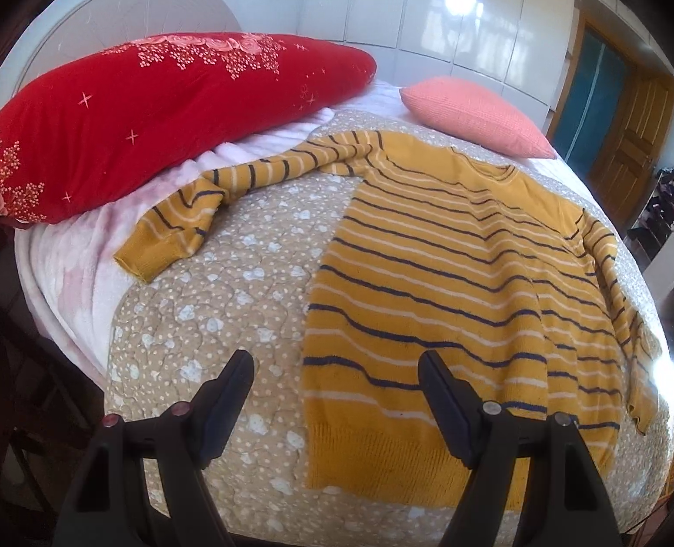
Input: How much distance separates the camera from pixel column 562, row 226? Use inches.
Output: 13.8 inches
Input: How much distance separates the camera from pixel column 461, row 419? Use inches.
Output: 2.6 inches
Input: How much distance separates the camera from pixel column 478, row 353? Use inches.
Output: 7.4 inches
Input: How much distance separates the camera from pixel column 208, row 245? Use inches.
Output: 9.5 inches
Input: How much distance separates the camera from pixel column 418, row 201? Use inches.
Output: 12.8 inches
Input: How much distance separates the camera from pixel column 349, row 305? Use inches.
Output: 8.0 inches
